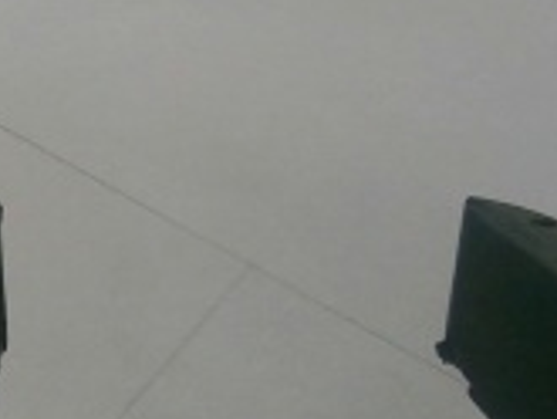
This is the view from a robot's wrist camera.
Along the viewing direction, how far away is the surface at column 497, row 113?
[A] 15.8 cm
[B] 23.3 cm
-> [B]
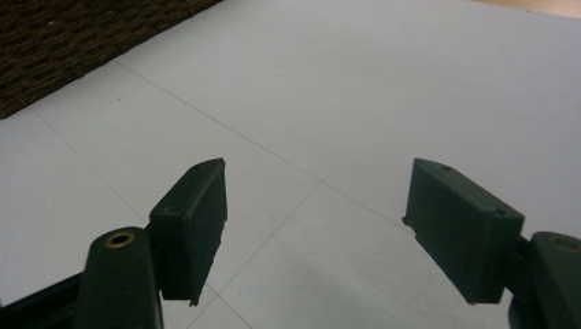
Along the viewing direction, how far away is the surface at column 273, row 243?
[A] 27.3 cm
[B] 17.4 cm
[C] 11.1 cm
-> [B]
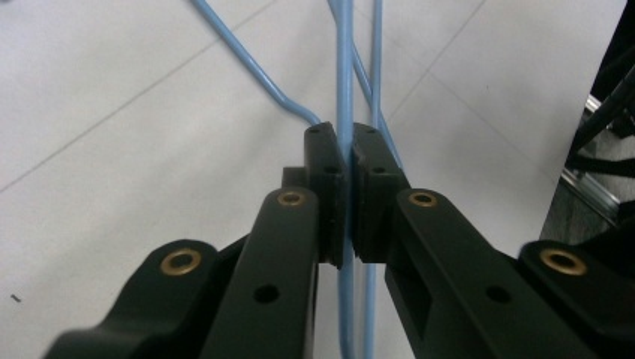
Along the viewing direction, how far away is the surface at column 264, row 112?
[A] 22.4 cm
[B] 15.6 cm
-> [B]
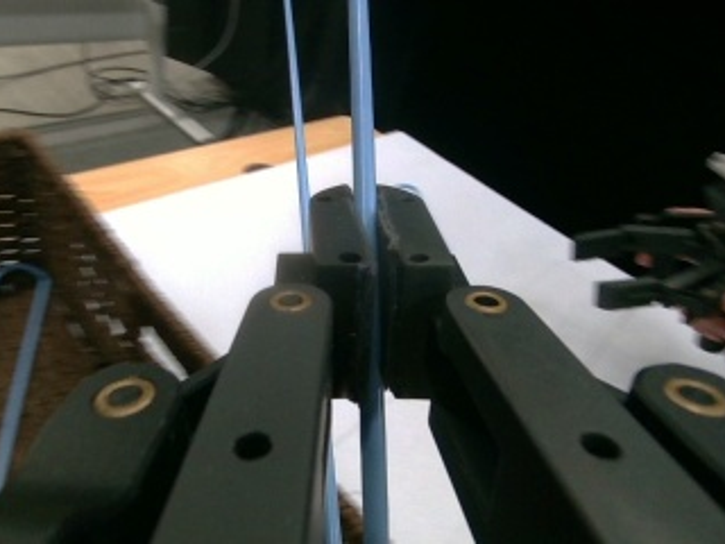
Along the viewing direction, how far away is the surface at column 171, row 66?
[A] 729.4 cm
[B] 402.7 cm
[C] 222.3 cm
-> [C]
